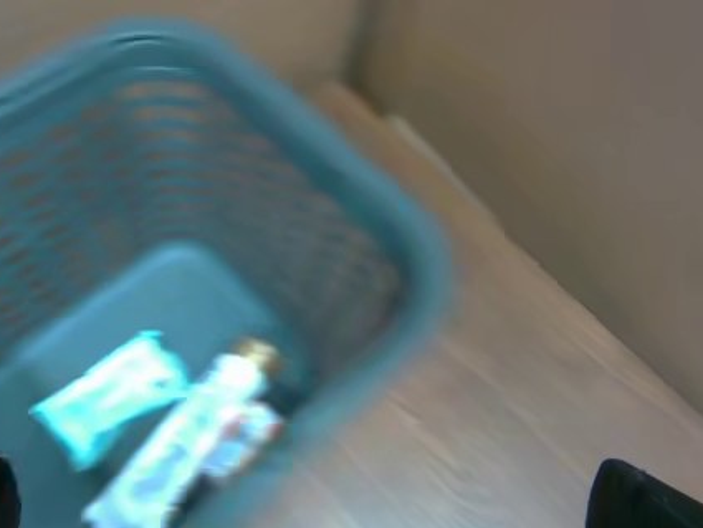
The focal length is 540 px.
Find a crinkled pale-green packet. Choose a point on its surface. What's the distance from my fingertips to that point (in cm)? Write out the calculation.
Where the fingertips would meet: at (289, 490), depth ≈ 9.5 cm
Crinkled pale-green packet: at (133, 383), depth ≈ 50.4 cm
Ahead = object depth - fingertip depth = 50.4 - 9.5 = 40.9 cm
Right of the fingertips ≈ -15.1 cm
Down from the fingertips ≈ 4.4 cm
Total distance = √(ahead² + right² + down²) = √(40.9² + (-15.1)² + 4.4²) = 43.8 cm
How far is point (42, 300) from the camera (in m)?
0.50
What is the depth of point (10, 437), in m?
0.49
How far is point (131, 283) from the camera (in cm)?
56.3
